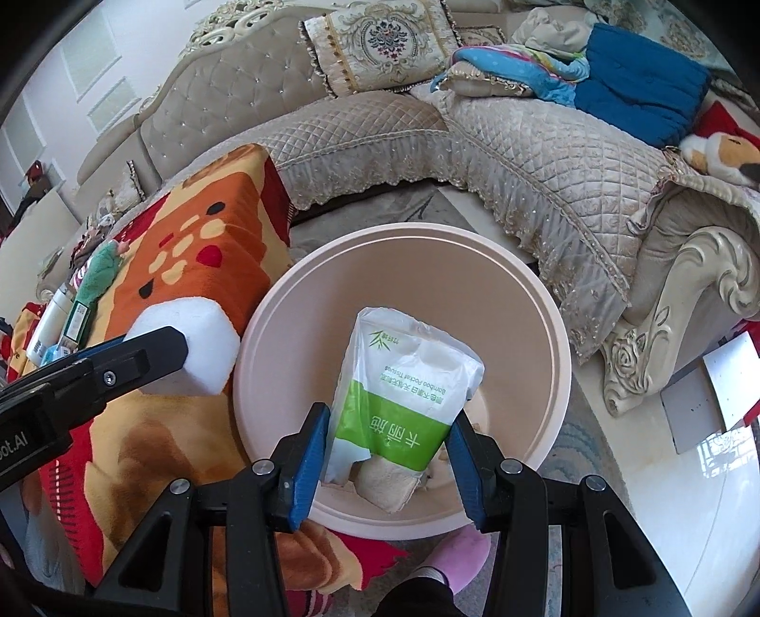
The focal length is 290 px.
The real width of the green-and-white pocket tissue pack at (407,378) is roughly 0.045 metres.
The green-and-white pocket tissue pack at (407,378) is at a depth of 0.106 metres.
